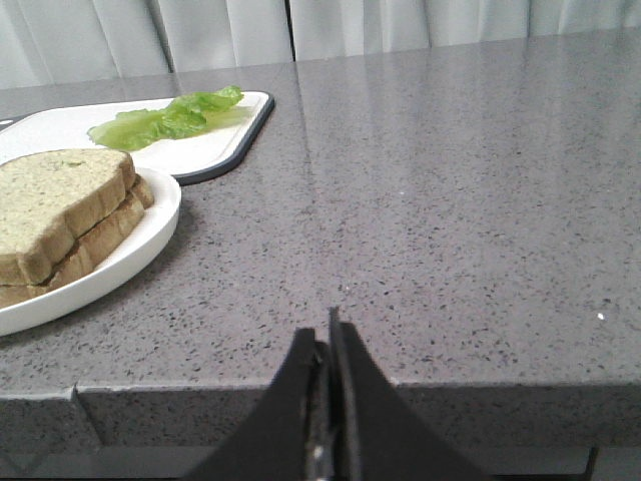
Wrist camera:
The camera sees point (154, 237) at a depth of 28.2 cm.
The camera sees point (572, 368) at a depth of 19.1 cm.
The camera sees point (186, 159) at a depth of 41.9 cm.
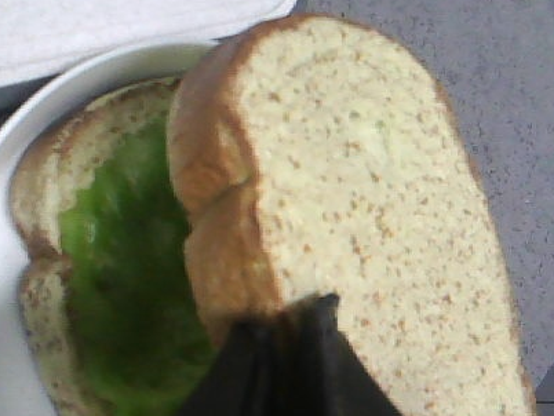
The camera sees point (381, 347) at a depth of 14.8 cm.
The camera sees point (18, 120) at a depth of 15.5 cm.
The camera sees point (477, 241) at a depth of 19.3 cm.
